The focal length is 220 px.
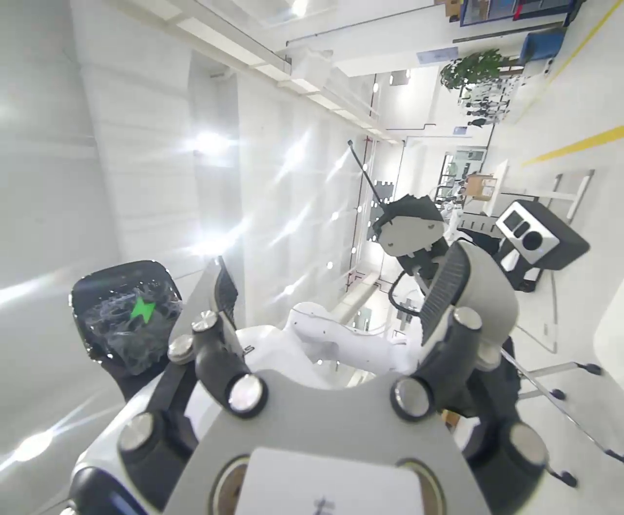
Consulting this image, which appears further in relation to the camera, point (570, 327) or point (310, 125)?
point (310, 125)

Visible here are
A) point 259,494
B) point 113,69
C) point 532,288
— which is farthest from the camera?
point 113,69

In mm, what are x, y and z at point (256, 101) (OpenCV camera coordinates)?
(-1778, -3341, 5197)

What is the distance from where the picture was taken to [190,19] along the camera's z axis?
3.754m

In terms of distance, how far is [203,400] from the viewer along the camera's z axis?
0.273 m

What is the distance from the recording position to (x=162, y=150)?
167.86 inches

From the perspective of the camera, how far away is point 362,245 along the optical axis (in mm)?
9192

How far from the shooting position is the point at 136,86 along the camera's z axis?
383.3cm

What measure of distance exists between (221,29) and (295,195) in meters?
3.714

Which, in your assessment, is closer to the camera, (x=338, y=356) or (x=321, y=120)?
(x=338, y=356)

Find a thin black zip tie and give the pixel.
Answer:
[365, 174]

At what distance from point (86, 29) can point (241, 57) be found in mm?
2386

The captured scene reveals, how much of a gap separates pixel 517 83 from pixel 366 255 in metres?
6.463

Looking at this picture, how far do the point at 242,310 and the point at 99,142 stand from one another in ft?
14.711

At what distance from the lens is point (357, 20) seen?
457.3 cm

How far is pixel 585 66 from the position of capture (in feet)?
8.214

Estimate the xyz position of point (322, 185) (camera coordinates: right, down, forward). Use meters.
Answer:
(-0.276, -1.857, 7.241)

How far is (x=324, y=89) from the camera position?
562.2 centimetres
